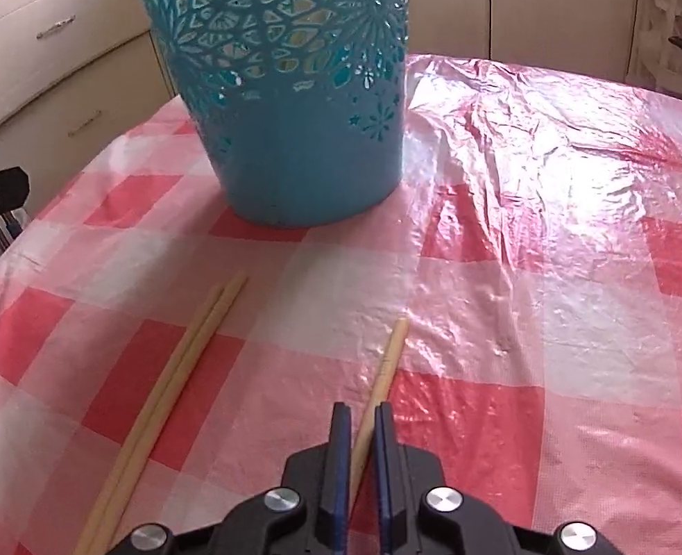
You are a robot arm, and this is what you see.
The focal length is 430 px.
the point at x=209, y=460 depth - 12.5 centimetres.
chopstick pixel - x=384, y=363
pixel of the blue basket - x=289, y=56
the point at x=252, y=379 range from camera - 14.7 centimetres.
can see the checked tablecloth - Yes.
